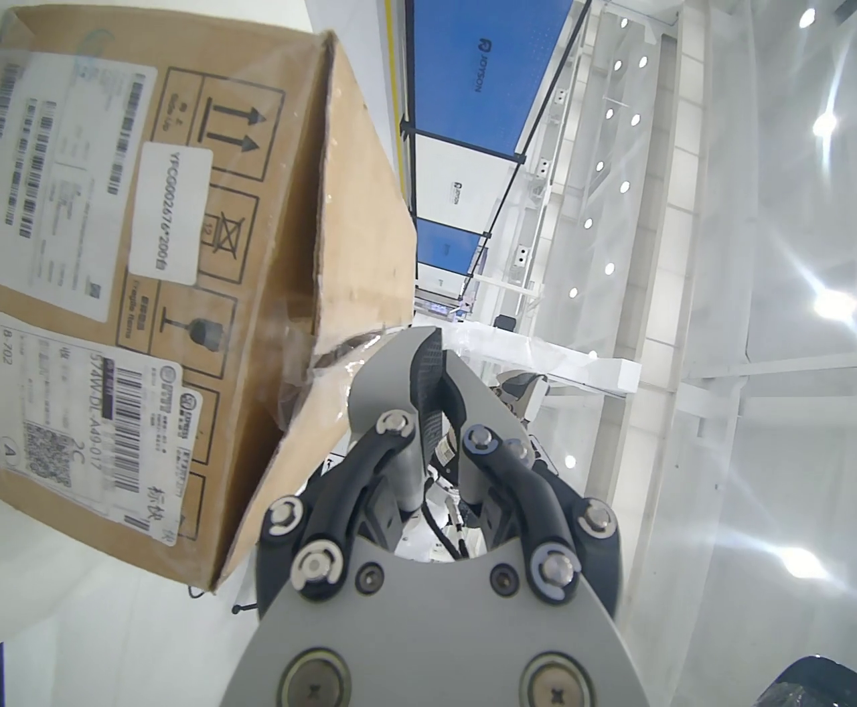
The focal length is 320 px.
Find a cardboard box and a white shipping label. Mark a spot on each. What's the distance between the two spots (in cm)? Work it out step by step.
Cardboard box: pixel (308, 239), depth: about 13.5 cm
White shipping label: pixel (174, 177), depth: about 11.2 cm
Offset across the image: about 4.6 cm
Depth offset = 13.5 - 11.2 = 2.3 cm
Total distance = sqrt(offset across the image^2 + depth offset^2) = sqrt(4.6^2 + 2.3^2) = 5.1 cm
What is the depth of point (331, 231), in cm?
14.0
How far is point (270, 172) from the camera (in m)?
0.11
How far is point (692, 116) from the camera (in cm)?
471.9
